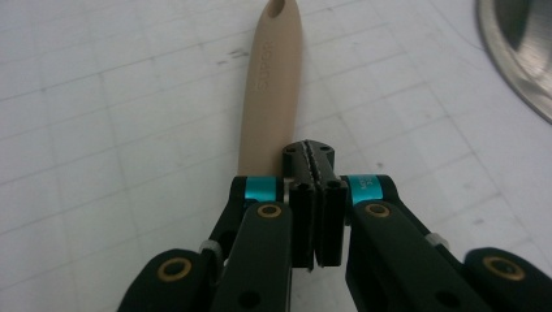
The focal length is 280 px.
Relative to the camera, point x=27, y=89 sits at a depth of 12 centimetres.
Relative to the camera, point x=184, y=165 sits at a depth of 11 centimetres.
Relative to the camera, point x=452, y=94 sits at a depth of 13 centimetres.
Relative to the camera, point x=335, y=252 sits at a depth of 8 centimetres.
